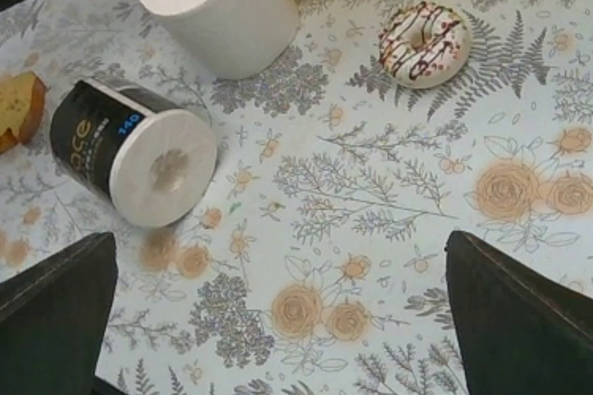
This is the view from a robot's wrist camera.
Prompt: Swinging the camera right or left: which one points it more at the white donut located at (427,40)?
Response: right

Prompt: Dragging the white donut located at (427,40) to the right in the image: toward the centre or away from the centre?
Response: away from the centre

